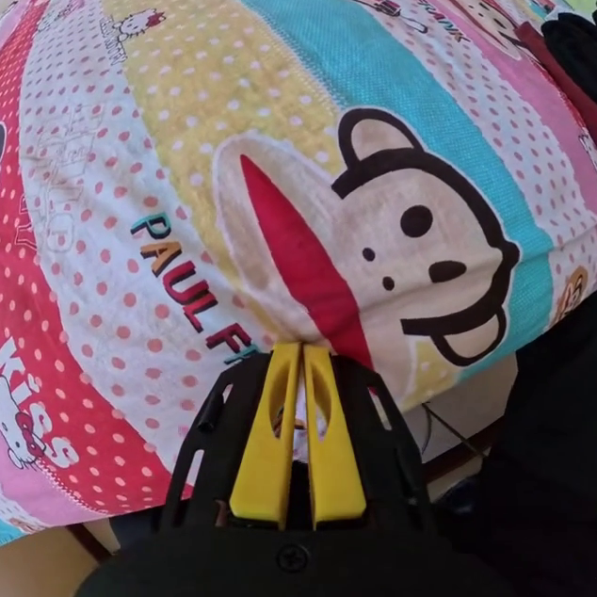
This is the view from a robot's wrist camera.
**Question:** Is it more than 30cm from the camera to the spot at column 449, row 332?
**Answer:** no

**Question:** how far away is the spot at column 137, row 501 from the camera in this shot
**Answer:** around 16.3cm

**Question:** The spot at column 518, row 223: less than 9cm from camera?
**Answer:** no

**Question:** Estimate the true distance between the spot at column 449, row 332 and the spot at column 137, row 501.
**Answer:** around 29.6cm

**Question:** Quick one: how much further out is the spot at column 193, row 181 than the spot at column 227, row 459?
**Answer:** around 9.0cm

